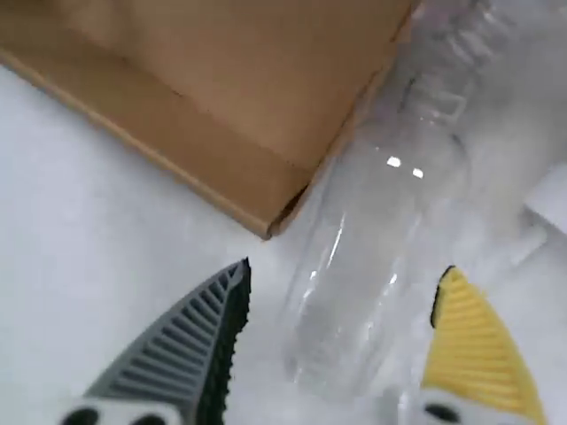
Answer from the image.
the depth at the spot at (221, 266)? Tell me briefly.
That's 18.8 cm.
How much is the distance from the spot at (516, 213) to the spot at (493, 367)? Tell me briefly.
Estimated: 7.4 cm.
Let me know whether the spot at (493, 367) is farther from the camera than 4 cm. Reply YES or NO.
YES.
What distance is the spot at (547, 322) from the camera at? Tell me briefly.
Roughly 15.1 cm.
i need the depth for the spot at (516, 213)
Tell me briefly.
The depth is 14.5 cm.
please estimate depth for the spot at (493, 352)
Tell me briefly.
9.4 cm or so.
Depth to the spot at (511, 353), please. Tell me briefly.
Looks like 9.2 cm.
